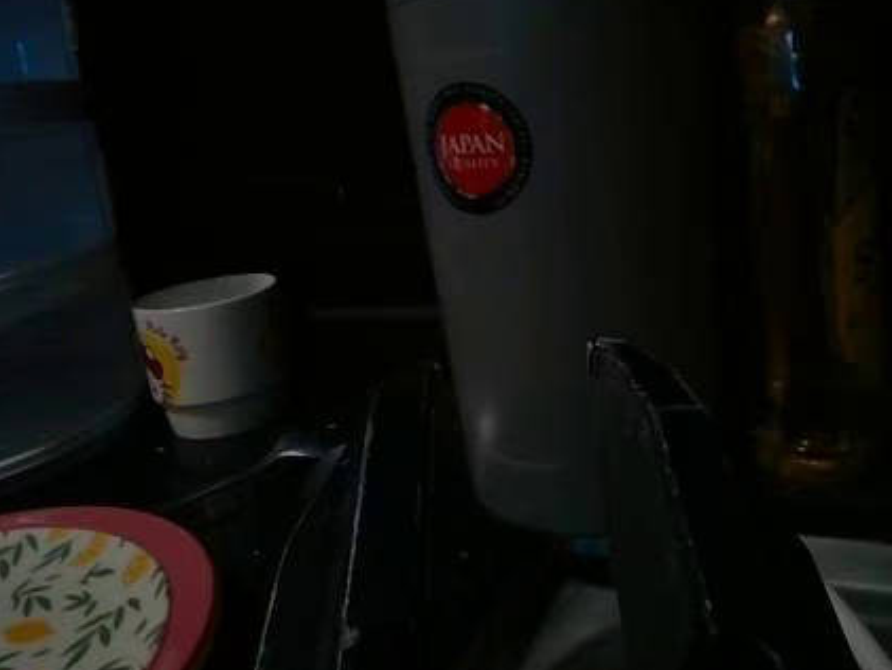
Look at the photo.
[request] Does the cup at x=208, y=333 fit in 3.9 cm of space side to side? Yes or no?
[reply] No
